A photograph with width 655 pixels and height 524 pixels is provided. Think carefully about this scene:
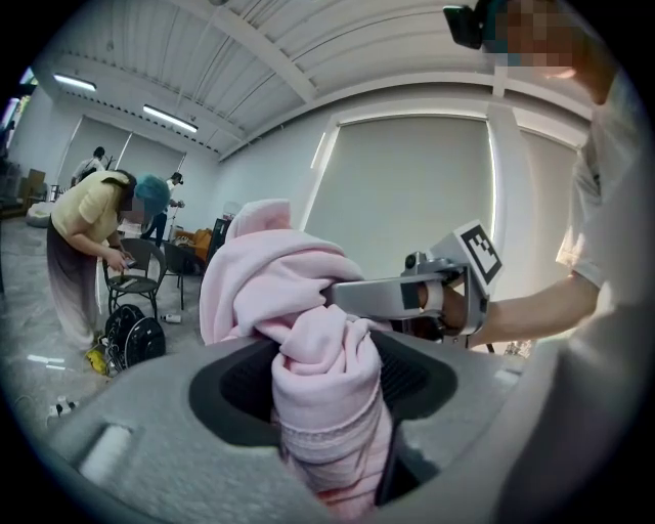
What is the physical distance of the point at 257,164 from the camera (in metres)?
2.143

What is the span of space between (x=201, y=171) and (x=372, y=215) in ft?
15.409

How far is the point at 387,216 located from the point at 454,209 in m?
0.487

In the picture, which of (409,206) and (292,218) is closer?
(409,206)

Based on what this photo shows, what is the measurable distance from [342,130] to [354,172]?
2.295 feet

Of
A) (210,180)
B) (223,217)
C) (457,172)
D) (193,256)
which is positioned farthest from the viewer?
(210,180)

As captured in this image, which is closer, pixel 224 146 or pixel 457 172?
pixel 457 172

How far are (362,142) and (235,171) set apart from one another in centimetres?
271.2

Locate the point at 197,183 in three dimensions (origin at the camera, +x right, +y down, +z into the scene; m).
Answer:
(-3.482, -1.985, 3.181)

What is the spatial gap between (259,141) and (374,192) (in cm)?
258.0

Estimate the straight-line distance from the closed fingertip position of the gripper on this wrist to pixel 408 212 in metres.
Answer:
1.148

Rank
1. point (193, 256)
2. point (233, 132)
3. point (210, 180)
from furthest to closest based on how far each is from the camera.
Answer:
1. point (210, 180)
2. point (233, 132)
3. point (193, 256)

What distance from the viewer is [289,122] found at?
6.178 ft

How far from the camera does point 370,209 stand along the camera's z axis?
1.182m

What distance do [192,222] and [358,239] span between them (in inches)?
177.99

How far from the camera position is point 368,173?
1.233 metres

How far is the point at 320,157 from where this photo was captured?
146.1 cm

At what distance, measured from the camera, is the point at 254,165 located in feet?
7.201

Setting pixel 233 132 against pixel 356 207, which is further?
pixel 233 132

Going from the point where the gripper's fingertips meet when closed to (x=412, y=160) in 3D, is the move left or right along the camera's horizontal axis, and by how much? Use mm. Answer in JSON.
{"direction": "right", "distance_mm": 695}

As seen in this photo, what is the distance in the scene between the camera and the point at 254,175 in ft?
6.920

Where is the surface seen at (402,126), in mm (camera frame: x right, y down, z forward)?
(717, -1234, 1097)

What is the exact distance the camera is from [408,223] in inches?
39.84

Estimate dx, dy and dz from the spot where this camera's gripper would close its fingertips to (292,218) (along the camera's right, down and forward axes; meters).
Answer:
(-0.334, -0.424, 1.313)

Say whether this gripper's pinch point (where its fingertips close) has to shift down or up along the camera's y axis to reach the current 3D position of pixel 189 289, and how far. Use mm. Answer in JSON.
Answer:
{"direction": "down", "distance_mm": 352}

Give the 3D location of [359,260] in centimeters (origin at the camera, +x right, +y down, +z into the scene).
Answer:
(25.8, 2.5, 117.7)

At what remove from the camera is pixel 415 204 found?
1001 mm
